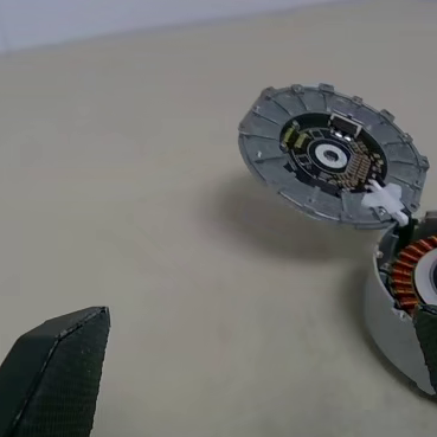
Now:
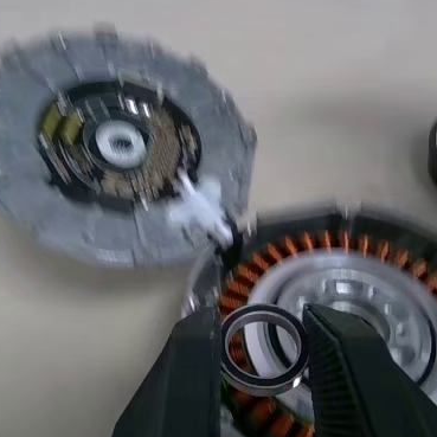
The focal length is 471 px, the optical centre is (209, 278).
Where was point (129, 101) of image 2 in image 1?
[338, 134]
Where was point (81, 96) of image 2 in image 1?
[306, 124]
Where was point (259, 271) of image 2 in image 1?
[425, 250]
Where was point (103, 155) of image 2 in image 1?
[319, 160]
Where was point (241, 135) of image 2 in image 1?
[416, 161]
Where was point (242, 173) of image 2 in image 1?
[416, 184]
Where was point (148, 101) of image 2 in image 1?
[351, 136]
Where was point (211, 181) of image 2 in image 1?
[394, 184]
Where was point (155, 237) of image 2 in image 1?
[354, 211]
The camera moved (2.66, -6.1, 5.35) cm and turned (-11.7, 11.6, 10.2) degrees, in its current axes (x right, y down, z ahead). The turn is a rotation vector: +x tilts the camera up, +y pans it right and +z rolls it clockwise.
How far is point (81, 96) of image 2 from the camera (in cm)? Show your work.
Same point in image 1: (306, 124)
Lens distortion: small
Without the rotation = (306, 124) rotated by (11.7, -11.6, -10.2) degrees = (174, 4)
Disparity in x = 174 - 81 = 93 px
Pixels from centre = 174 - 209 = -35 px
Depth = (focal length · move right - pixels from centre · move ahead) / disparity = (471 · 2.66 - (-35) · 5.35) / 93 = (1252.86 - (-187.25)) / 93 = 1440.11 / 93 = 15.5 cm
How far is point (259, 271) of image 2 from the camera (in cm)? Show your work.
Same point in image 1: (425, 250)
Lens distortion: small
Without the rotation = (425, 250) rotated by (11.7, -11.6, -10.2) degrees = (308, 127)
Disparity in y = 127 - 271 = -144 px
Pixels from centre = 127 - 278 = -151 px
Depth = (focal length · move down - pixels from centre · move ahead) / disparity = (471 · (-6.1) - (-151) · 5.35) / (-144) = (-2873.1 - (-807.85)) / (-144) = -2065.25 / (-144) = 14.3 cm
